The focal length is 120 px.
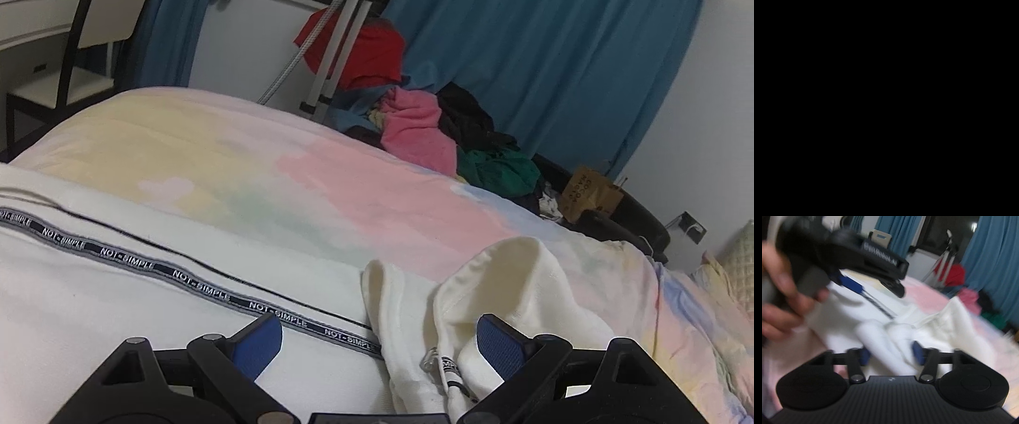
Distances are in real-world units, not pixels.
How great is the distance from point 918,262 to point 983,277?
0.98 meters

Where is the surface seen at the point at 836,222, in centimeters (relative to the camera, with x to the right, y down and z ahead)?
(-73.2, -123.1, 107.4)

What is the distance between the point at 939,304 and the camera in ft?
1.65

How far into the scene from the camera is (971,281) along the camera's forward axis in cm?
126.2

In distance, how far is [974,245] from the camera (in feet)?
3.44

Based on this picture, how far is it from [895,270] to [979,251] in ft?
5.38

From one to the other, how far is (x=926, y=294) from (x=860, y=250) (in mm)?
469

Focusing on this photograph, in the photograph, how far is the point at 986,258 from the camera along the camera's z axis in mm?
1035

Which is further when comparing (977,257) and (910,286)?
(977,257)

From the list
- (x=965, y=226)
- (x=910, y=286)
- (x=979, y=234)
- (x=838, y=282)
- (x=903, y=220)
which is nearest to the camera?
(x=838, y=282)

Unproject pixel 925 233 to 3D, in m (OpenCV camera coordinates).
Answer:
(0.520, -1.314, 1.521)

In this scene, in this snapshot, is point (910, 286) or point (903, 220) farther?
point (903, 220)

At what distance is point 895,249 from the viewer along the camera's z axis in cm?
165.2

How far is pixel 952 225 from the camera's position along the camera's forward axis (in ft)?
4.04

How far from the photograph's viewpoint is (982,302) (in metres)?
1.06

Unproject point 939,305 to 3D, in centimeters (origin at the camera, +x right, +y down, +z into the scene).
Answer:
(20.3, -4.3, 49.3)

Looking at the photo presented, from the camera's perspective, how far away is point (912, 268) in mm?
1738

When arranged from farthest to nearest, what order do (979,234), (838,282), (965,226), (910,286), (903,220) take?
(903,220) → (965,226) → (979,234) → (910,286) → (838,282)

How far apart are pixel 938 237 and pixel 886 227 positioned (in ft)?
2.81

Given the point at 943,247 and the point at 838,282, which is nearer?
the point at 838,282

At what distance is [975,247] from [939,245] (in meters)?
0.59

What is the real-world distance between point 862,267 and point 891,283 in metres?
0.04

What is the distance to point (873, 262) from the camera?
11.8 cm
